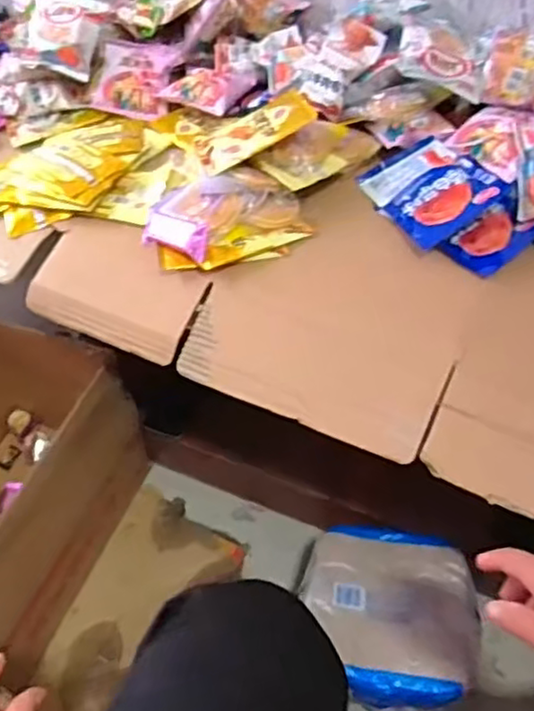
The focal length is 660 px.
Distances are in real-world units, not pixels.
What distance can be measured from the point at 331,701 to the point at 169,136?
743 millimetres

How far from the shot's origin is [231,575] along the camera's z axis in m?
1.044

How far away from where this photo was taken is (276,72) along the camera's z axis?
0.926 meters

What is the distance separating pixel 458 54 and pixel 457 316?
35.8 cm

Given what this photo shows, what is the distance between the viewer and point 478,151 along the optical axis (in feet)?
2.709

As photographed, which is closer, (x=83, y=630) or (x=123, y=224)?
(x=123, y=224)

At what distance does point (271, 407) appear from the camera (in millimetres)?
710

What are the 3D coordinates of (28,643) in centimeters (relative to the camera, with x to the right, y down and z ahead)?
(-31.7, 37.8, 88.7)

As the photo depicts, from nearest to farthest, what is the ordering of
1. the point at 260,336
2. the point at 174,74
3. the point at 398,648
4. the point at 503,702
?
the point at 260,336
the point at 398,648
the point at 503,702
the point at 174,74

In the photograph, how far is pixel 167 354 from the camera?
0.757 m

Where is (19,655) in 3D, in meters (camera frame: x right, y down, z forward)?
(-0.323, 0.386, 0.872)

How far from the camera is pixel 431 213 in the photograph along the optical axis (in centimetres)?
77.3

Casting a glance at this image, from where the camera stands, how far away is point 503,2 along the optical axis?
902 millimetres

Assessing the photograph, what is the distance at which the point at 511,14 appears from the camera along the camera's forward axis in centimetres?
90.7

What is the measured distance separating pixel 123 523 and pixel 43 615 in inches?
7.89

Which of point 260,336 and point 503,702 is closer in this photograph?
point 260,336

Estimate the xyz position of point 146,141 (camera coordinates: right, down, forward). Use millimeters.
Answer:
(-176, -312, 935)

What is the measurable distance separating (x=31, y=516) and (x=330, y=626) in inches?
15.41

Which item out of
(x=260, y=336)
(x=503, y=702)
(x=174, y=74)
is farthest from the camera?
(x=174, y=74)

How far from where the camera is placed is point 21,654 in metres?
0.875

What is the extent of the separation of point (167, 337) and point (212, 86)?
0.418 metres

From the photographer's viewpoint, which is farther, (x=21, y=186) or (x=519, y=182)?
(x=21, y=186)

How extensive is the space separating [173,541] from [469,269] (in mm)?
617
